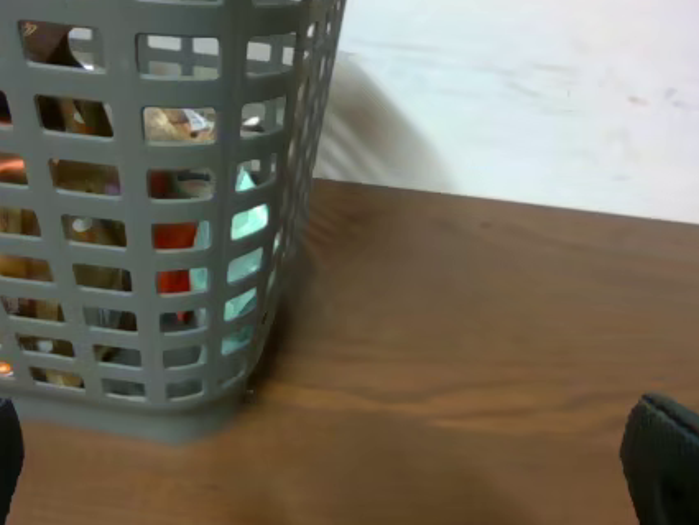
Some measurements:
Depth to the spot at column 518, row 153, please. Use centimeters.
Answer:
Around 60.8 cm.
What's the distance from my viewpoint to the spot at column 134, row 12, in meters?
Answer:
The depth is 0.150 m.
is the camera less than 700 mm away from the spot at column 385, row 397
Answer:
yep
